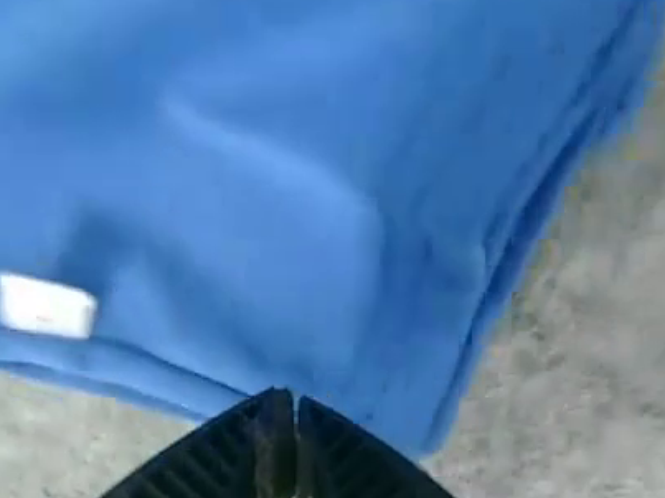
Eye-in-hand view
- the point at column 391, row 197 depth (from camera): 15 centimeters
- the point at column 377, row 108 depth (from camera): 14 centimeters
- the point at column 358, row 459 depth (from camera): 11 centimeters
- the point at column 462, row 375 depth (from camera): 17 centimeters
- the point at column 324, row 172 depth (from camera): 14 centimeters
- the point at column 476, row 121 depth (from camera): 14 centimeters
